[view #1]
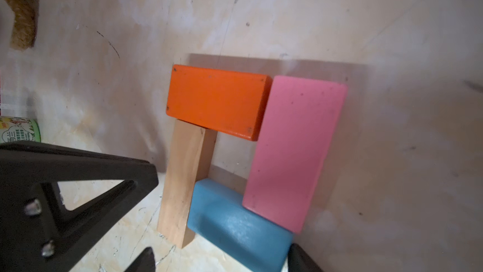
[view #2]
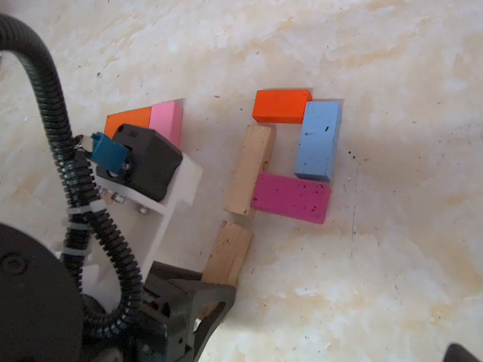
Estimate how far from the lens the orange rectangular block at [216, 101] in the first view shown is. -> ~10 cm
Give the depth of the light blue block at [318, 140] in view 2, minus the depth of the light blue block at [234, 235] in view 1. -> 17 cm
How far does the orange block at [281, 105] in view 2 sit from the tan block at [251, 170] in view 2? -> ~6 cm
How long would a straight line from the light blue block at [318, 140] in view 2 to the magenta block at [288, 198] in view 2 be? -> ~5 cm
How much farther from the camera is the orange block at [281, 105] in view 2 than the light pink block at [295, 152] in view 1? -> 21 cm
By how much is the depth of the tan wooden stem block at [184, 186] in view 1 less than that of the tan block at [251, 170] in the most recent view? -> 16 cm
